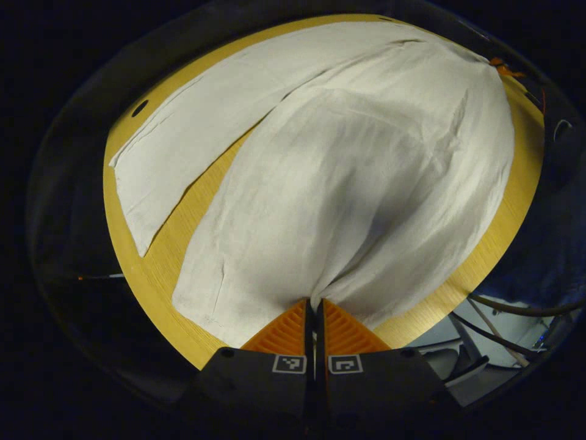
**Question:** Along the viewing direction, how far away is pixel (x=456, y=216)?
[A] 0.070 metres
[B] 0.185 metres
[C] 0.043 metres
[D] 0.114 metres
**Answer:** D

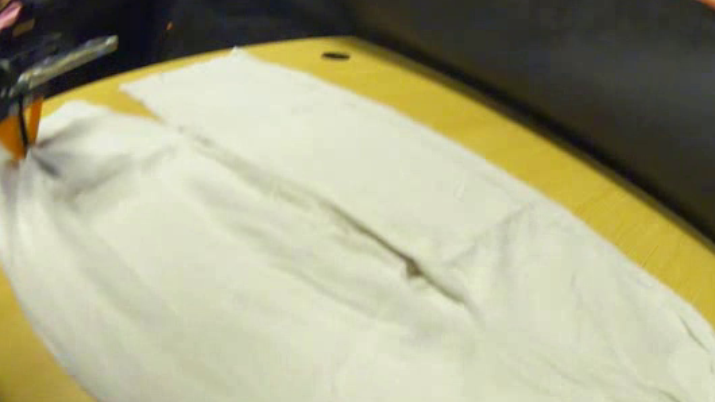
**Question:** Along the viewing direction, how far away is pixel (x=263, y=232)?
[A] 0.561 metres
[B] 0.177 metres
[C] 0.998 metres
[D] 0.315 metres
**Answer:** D

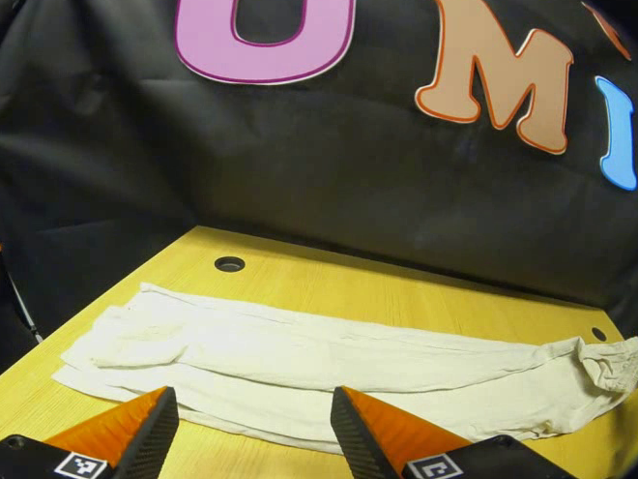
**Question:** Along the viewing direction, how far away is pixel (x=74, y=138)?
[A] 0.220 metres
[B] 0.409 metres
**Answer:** B

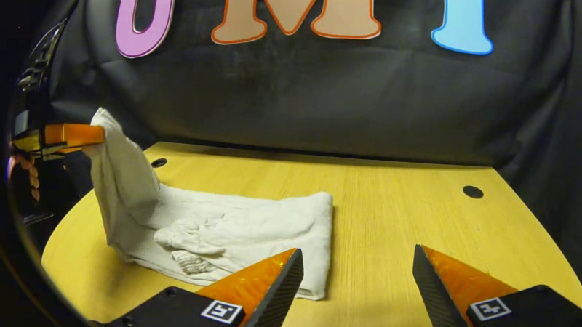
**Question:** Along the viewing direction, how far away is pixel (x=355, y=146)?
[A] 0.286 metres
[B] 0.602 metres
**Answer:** B

